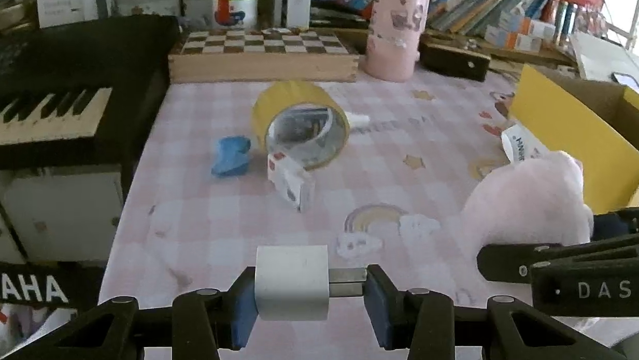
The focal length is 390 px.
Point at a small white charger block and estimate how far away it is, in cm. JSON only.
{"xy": [292, 282], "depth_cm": 13.1}
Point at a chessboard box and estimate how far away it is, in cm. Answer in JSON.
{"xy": [263, 56], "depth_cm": 53.6}
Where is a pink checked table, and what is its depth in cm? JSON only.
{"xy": [417, 144], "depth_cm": 44.9}
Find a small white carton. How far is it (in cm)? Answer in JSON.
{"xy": [289, 177], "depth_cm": 33.3}
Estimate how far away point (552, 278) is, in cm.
11.4
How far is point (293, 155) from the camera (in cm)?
39.5
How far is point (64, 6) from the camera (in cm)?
61.5
